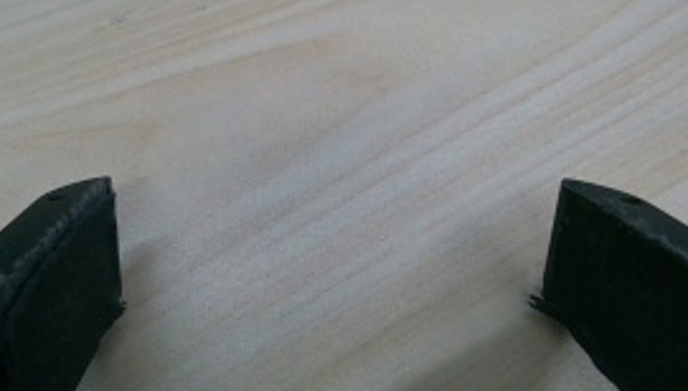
| distance camera to pixel (x=582, y=105) | 0.134 meters |
| distance camera to pixel (x=128, y=13) | 0.134 meters |
| distance camera to pixel (x=529, y=311) | 0.112 meters |
| distance camera to pixel (x=653, y=260) | 0.077 meters |
| distance camera to pixel (x=59, y=280) | 0.068 meters |
| distance camera to pixel (x=562, y=341) | 0.110 meters |
